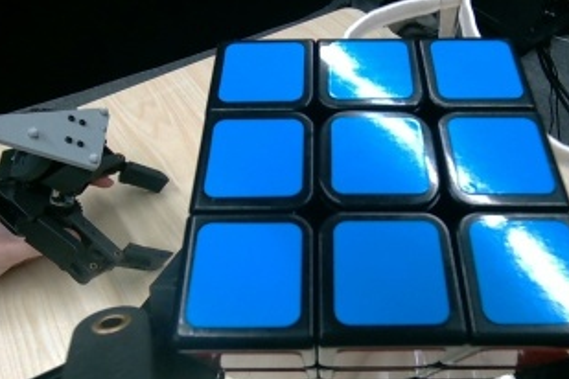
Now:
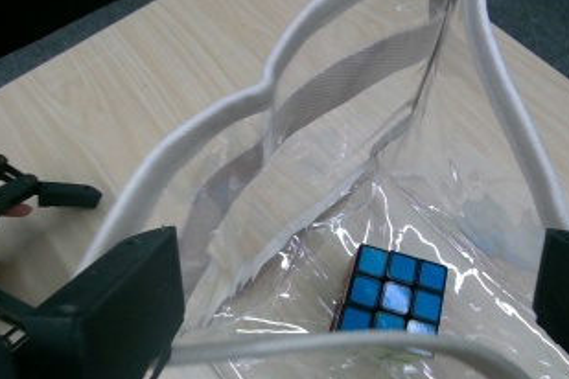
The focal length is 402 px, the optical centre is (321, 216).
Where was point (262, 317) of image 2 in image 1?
hidden
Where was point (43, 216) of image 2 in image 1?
[115, 193]
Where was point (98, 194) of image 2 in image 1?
[165, 179]
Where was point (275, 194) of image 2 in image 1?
hidden
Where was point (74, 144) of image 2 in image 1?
[145, 146]
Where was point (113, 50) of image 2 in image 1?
[182, 84]
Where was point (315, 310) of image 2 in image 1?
hidden
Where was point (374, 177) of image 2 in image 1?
hidden
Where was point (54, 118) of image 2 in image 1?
[130, 127]
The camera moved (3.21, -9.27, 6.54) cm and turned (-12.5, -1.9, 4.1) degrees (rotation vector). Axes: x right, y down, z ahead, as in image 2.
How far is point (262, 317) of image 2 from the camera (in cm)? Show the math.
In image 1: hidden, so can't triangulate
Depth by eye ≈ 28.9 cm
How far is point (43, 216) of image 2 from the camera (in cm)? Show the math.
In image 1: (115, 193)
Lens distortion: small
Corrected for the turn = (115, 193) rotated by (12.5, 1.9, -4.1) degrees = (121, 119)
Parallax in y = 119 - 216 = -97 px
Pixels from centre = 119 - 216 = -97 px
Depth = (focal length · move down - pixels from centre · move ahead) / parallax = (402 · (-9.27) - (-97) · 6.54) / (-97) = (-3726.54 - (-634.38)) / (-97) = -3092.16 / (-97) = 31.9 cm
